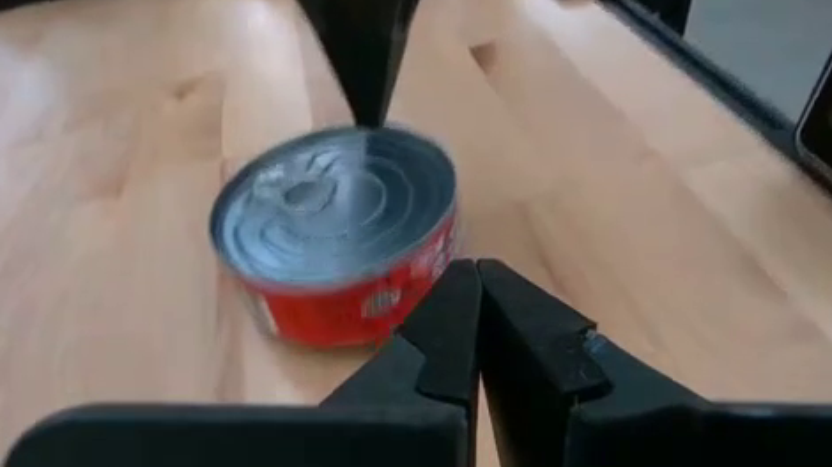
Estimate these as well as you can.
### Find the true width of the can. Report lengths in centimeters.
7.8 cm.

